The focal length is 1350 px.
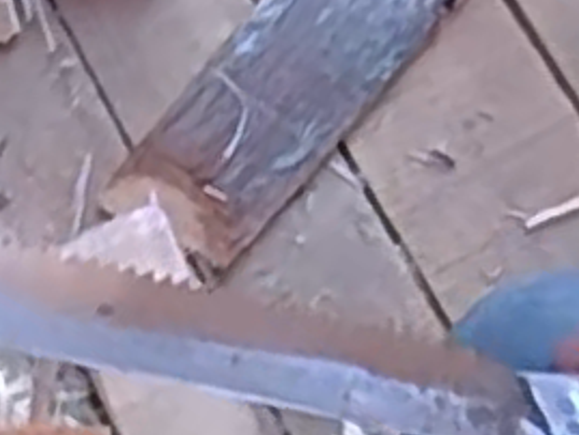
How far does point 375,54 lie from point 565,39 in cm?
9.7

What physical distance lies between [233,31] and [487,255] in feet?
0.54

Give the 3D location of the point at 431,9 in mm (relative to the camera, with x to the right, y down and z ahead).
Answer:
(69, -101, 668)

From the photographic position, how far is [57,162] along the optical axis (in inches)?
25.71

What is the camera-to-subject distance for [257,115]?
648 millimetres

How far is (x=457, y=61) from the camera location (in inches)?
26.76

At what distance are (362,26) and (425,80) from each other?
43 millimetres

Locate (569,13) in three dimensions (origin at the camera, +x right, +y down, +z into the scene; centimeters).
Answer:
(13.8, -10.1, 68.5)

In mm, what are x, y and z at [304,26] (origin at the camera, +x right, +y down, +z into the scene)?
(7, -92, 660)

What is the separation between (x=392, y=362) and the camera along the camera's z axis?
0.36m

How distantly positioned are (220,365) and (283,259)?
0.32 metres

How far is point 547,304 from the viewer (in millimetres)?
464

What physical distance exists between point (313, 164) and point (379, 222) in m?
0.04

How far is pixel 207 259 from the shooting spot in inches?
25.08

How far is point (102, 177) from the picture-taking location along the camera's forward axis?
0.66 metres

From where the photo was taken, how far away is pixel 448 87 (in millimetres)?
676

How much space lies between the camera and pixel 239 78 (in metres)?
0.65
